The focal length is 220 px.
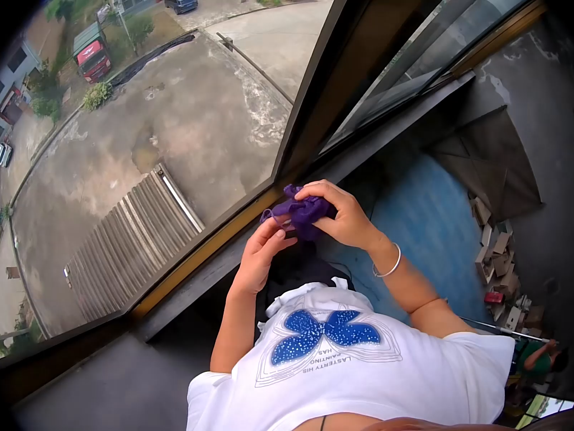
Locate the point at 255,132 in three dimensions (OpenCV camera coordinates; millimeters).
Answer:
(-822, -2117, 5374)

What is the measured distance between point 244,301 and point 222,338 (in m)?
0.088

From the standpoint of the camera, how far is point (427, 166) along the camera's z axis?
1767 mm

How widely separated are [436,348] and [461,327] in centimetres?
8.5

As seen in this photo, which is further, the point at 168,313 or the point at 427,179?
the point at 427,179

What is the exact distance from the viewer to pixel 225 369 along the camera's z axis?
315mm

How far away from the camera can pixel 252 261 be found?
333mm

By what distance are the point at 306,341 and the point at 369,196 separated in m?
1.461

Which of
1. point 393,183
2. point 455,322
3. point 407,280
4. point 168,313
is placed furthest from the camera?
point 393,183

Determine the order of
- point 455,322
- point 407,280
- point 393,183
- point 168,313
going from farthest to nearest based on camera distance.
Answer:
point 393,183
point 168,313
point 407,280
point 455,322

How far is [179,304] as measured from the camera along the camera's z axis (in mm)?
613

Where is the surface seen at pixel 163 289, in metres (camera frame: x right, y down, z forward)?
(-0.387, 0.224, 0.584)

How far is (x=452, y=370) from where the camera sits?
14.0 cm

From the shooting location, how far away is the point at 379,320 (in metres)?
0.261

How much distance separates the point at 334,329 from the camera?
0.889 ft

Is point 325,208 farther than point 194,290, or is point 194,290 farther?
point 194,290

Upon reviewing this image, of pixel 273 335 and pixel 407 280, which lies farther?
pixel 407 280

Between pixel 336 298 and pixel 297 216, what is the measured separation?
0.651 ft

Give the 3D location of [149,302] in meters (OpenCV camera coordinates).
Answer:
(-0.443, 0.267, 0.565)

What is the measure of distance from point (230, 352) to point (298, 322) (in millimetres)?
139

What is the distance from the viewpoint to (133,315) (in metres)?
0.539

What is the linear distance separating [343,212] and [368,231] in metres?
0.051

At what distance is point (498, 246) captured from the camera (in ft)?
5.707
